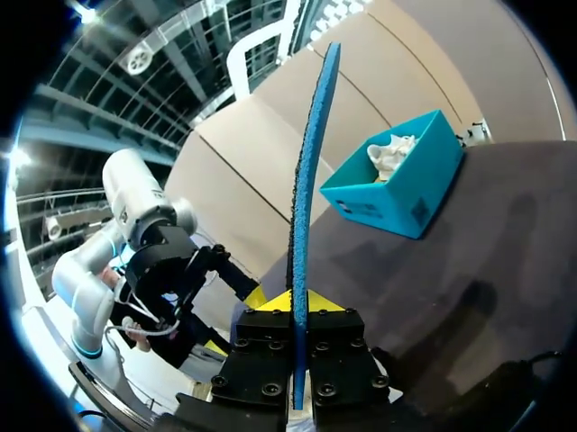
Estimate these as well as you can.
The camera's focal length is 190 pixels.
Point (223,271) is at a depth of 0.20 m.
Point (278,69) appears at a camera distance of 1.45 m.
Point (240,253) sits 1.82 m from the camera.
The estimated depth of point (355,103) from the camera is 1.56 m.
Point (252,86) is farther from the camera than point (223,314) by 2.87 m.
